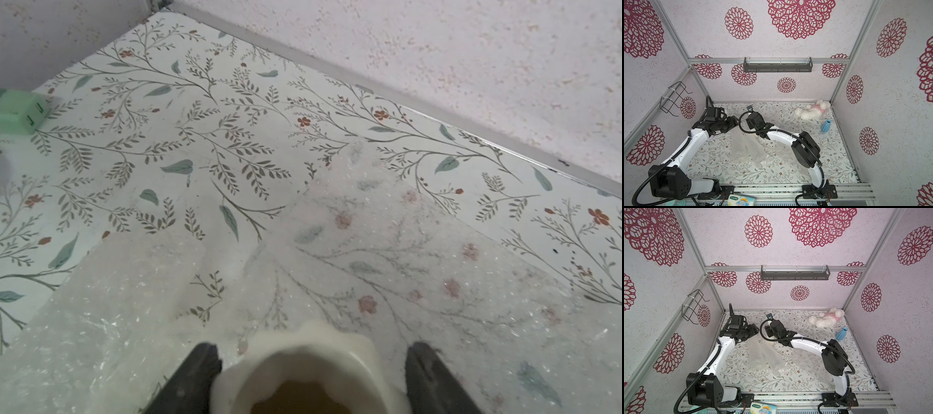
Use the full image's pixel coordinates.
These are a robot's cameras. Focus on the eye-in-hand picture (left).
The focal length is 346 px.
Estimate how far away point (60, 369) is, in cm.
18.2
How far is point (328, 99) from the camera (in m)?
0.428
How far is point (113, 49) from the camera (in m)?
0.462
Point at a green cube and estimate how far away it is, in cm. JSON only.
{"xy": [14, 112], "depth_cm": 35.2}
